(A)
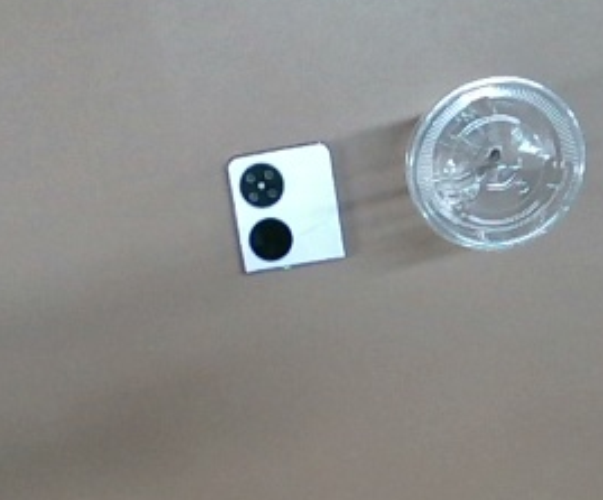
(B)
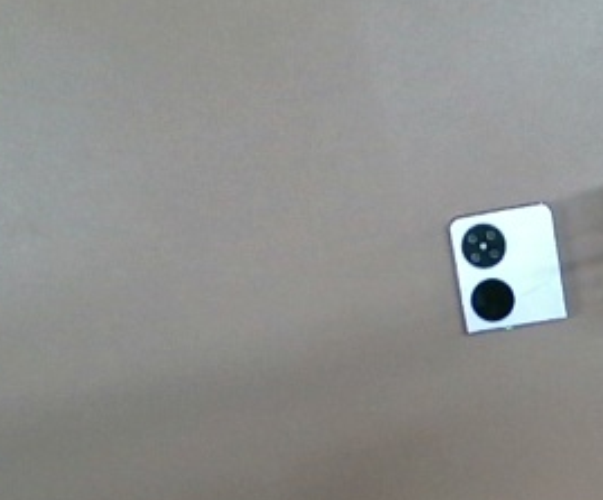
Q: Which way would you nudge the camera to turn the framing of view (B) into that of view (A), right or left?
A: right
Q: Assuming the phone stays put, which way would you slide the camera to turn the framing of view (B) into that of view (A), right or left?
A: right
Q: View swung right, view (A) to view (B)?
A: no
